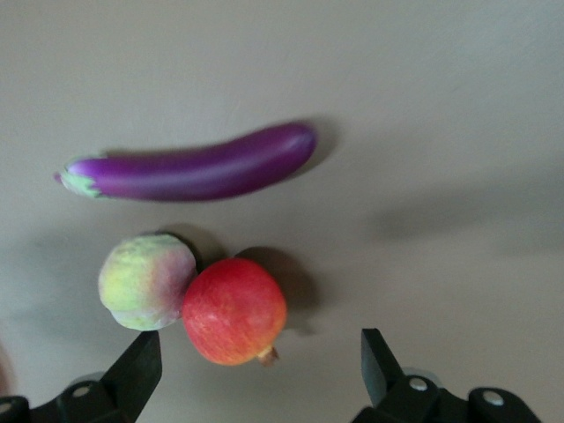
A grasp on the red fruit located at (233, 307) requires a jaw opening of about 7.5 cm.
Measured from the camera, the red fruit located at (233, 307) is 23.0 cm away.
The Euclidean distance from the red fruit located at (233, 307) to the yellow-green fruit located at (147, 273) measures 6.9 cm.
